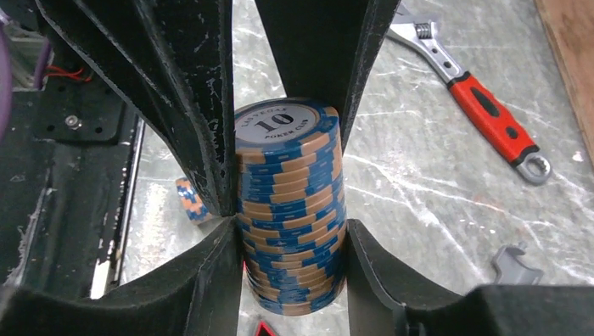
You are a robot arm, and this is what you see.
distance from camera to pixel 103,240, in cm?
30.2 centimeters
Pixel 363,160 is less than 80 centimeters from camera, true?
Yes
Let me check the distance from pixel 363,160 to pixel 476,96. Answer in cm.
13.7 centimeters
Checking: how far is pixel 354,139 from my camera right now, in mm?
357 millimeters
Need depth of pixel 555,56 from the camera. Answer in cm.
41.3 centimeters
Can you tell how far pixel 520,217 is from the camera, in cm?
33.8 centimeters
